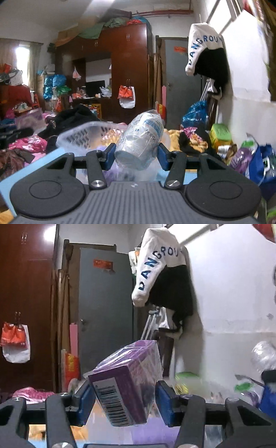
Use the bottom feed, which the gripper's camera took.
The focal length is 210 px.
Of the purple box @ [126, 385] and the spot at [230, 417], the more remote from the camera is the purple box @ [126, 385].
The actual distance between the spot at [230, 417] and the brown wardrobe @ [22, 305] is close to 2.5 meters.
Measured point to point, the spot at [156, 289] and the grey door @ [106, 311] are 1.5 meters apart.
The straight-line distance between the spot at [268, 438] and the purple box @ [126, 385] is 0.1 meters.
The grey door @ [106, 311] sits 2.8 meters from the camera.
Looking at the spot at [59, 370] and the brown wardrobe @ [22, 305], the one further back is the spot at [59, 370].
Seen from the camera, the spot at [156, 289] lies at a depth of 1.4 meters.
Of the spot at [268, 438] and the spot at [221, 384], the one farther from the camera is the spot at [221, 384].
